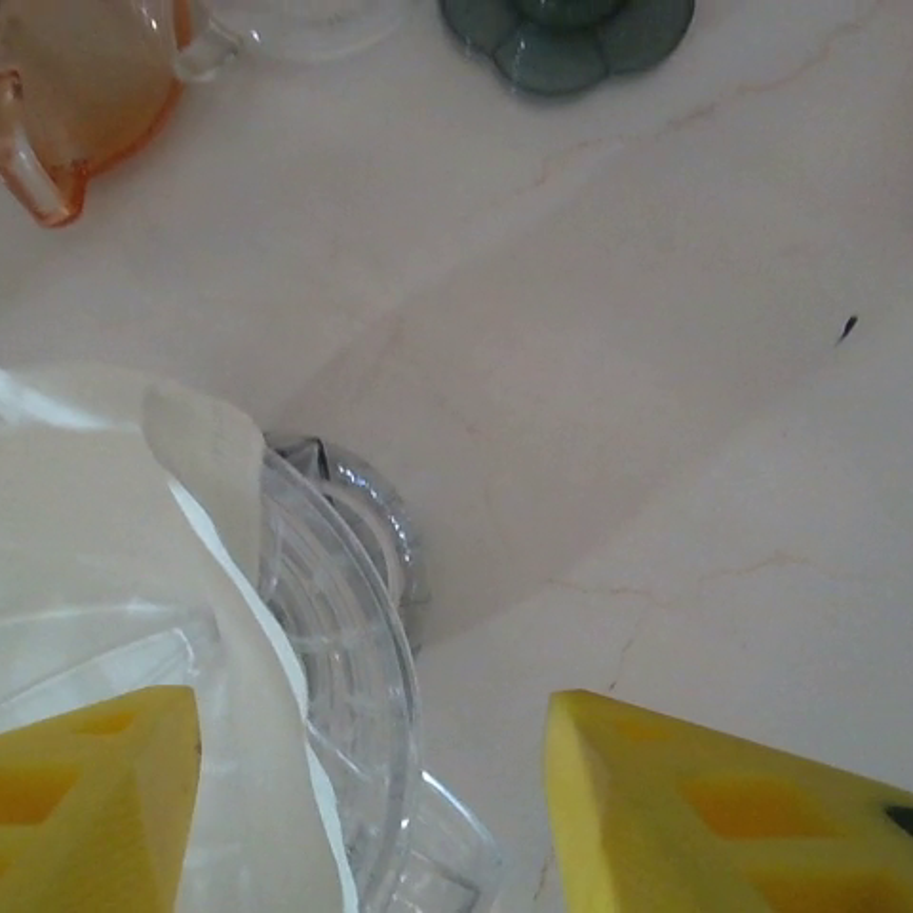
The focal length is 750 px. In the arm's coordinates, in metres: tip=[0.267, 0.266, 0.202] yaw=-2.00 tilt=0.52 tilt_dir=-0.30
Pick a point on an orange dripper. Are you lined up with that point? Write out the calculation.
Orange dripper: at (71, 86)
Where the gripper would land: (407, 568)
Gap right in the picture ≈ -0.109 m
Gap up in the picture ≈ 0.161 m
Picture right, in the arm's axes = (cos(yaw), sin(yaw)) = (cos(-2.00), sin(-2.00)) = (-0.416, -0.909)
Picture up, in the arm's axes = (-sin(yaw), cos(yaw)) = (0.909, -0.416)
Move = gap right * picture right + gap up * picture up = -0.109 * (-0.416, -0.909) + 0.161 * (0.909, -0.416) = (0.192, 0.032) m
Goal = tip + move = (0.267, 0.266) + (0.192, 0.032) = (0.459, 0.298) m
Length of the move = sqrt(0.192^2 + 0.032^2) = 0.195 m
Lined up (within 0.02 m)? 0.195 >= 0.02, so no
